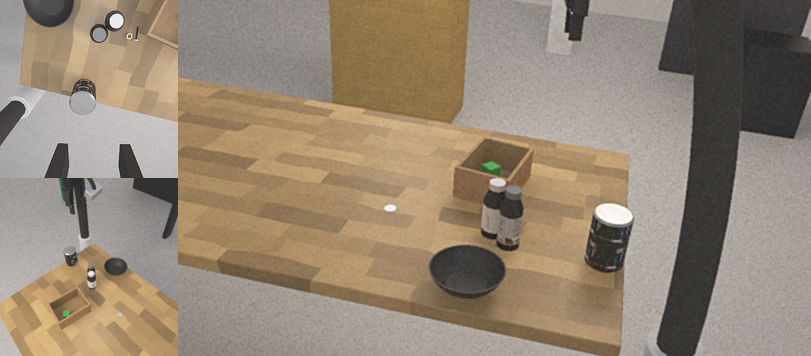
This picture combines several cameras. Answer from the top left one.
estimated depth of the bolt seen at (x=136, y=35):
47.5 centimeters
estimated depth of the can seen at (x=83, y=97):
44.2 centimeters
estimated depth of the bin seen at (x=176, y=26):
46.8 centimeters
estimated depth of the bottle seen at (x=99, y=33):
36.7 centimeters
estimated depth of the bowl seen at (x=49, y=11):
46.3 centimeters
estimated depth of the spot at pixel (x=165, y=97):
55.4 centimeters
